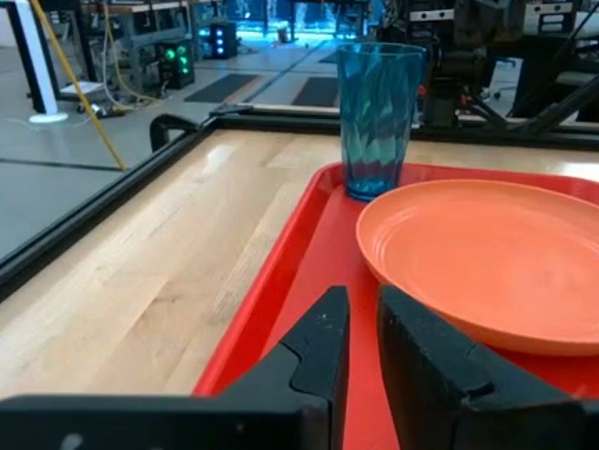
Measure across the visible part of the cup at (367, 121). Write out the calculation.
Actual span ≈ 7.3 cm
Opposite edges: (341, 121), (411, 121)
Apparent span = 411 - 341 = 70 px
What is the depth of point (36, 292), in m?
0.355
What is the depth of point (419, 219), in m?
0.436
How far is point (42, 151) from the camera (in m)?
3.168
